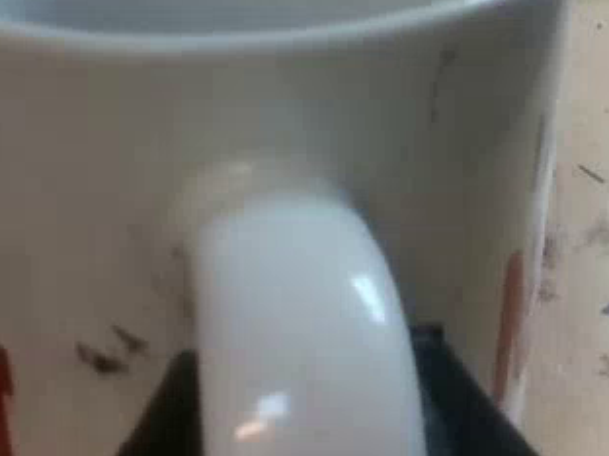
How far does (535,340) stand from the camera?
222mm

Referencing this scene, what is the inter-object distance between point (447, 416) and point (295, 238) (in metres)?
0.019

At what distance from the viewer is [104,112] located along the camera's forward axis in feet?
0.355

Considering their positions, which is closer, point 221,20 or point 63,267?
point 63,267

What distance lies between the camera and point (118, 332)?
0.397ft

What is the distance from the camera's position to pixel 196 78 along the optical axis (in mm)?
107

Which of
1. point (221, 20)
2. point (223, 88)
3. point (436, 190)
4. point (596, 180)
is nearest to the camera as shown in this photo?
point (223, 88)

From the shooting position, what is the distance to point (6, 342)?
130 mm

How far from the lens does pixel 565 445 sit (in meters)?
0.205

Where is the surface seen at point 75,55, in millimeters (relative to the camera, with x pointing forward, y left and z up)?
(106, 20, 15)

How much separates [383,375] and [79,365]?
0.159 ft

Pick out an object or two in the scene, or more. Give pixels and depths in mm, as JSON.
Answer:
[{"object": "mug", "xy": [217, 86], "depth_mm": 107}]

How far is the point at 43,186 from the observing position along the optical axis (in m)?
0.114

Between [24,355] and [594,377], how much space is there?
4.74 inches

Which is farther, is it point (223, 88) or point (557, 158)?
point (557, 158)

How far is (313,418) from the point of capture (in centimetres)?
8.4

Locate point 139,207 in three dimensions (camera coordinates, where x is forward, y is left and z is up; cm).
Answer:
(11.2, 1.6, 0.2)

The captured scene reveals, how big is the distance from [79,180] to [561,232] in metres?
0.150
